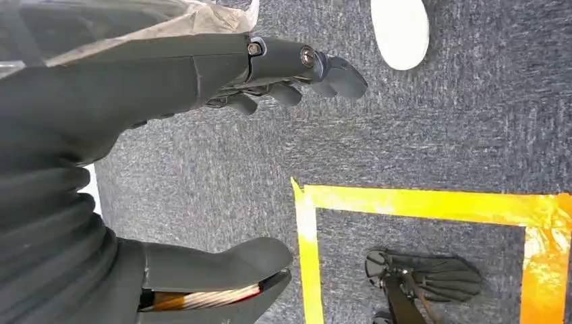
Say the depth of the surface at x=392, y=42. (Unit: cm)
58.4 cm
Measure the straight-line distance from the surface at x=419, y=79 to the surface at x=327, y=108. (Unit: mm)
212 mm
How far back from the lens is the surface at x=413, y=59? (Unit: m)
0.571 m
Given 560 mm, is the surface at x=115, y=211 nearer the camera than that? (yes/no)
no
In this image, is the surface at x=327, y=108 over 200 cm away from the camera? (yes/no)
no
